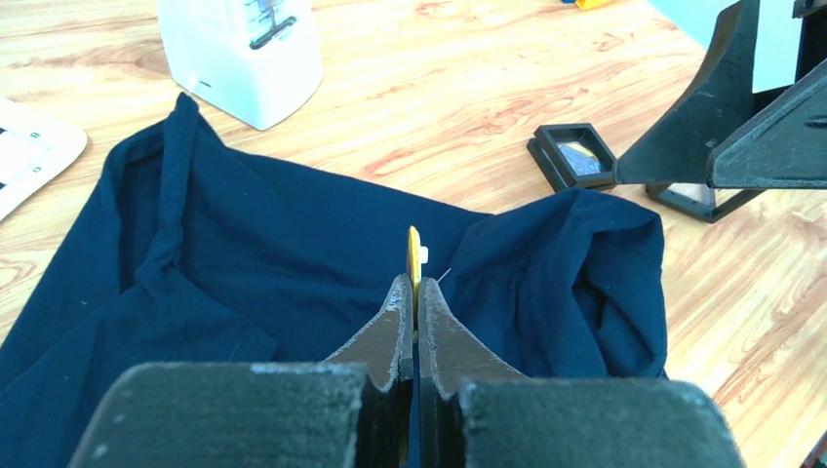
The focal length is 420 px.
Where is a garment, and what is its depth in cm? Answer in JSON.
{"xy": [228, 260], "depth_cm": 28.0}
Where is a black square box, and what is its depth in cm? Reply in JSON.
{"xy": [572, 155], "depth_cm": 40.0}
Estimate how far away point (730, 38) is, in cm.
22.6
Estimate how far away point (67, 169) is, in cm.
30.4
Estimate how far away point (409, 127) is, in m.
0.40
